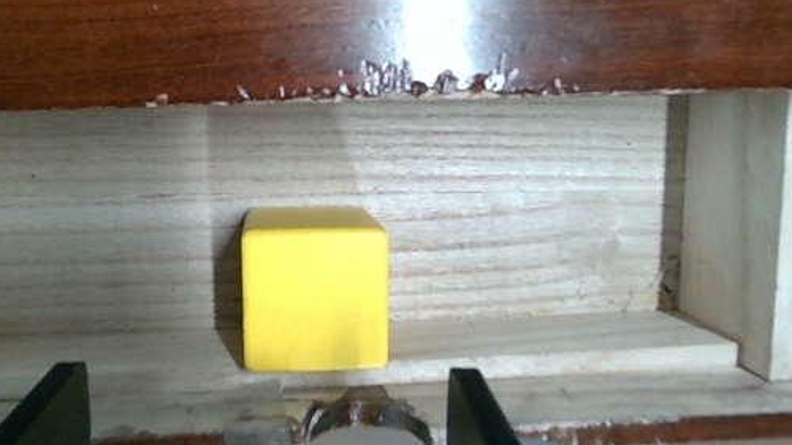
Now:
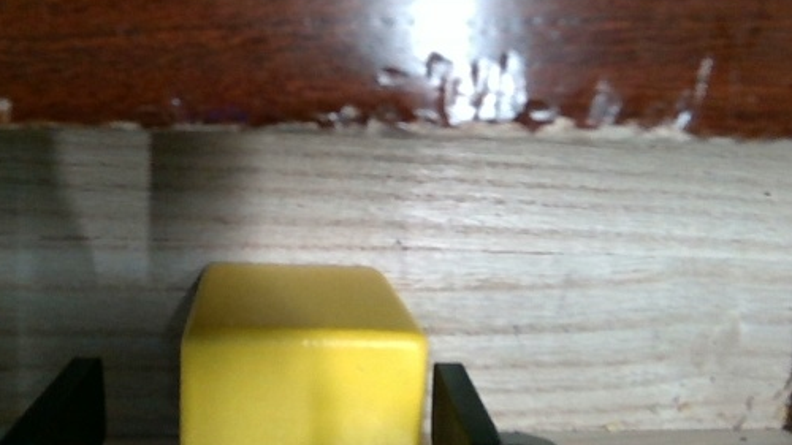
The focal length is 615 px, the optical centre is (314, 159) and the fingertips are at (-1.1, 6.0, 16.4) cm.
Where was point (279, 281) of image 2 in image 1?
[298, 211]
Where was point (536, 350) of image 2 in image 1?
[476, 260]
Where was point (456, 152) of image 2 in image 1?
[411, 126]
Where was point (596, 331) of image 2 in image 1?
[516, 245]
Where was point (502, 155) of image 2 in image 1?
[442, 126]
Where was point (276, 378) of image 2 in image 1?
[301, 257]
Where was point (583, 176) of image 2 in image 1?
[499, 138]
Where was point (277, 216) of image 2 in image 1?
[294, 174]
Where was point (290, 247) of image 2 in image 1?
[303, 195]
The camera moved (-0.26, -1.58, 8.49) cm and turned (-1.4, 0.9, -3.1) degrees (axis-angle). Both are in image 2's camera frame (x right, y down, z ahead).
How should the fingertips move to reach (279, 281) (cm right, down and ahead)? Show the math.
In image 1: (298, 211)
Lens distortion: small
Without the rotation = (298, 211) rotated by (1.4, -0.9, 3.1) degrees = (286, 195)
Disparity in y = 195 − 281 = -86 px
Pixels from centre = 195 − 159 = 36 px
Depth = (focal length × move down − pixels from centre × move ahead) ÷ disparity = (615 × (-1.58) − 36 × 8.49) ÷ (-86) = (-971.7 − 305.64) ÷ (-86) = -1277.34 ÷ (-86) = 14.9 cm
Right of the camera = (x − centre x) × depth ÷ focal length = (279 − 314) × 14.9 ÷ 615 = -0.8 cm
Down from the camera = (y − centre y) × depth ÷ focal length = (281 − 159) × 14.9 ÷ 615 = 3.0 cm
Offset = (right, down, depth) − fingertips = (-0.8, 3.0, 14.9) − (-1.1, 6.0, 16.4) = (0.3, -3.0, -1.5) cm
Between the fingers? no
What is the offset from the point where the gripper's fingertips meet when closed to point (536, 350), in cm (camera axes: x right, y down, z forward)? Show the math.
In image 1: (476, 260)
Lens distortion: small
Without the rotation = (476, 260) rotated by (1.4, -0.9, 3.1) degrees = (460, 253)
Disparity in y = 253 − 350 = -97 px
Pixels from centre = 253 − 159 = 94 px
Depth = (focal length × move down − pixels from centre × move ahead) ÷ disparity = (615 × (-1.58) − 94 × 8.49) ÷ (-97) = (-971.7 − 798.06) ÷ (-97) = -1769.76 ÷ (-97) = 18.2 cm
Right of the camera = (x − centre x) × depth ÷ focal length = (536 − 314) × 18.2 ÷ 615 = 6.6 cm
Down from the camera = (y − centre y) × depth ÷ focal length = (350 − 159) × 18.2 ÷ 615 = 5.7 cm
Offset = (right, down, depth) − fingertips = (6.6, 5.7, 18.2) − (-1.1, 6.0, 16.4) = (7.7, -0.3, 1.8) cm
Between the fingers? no
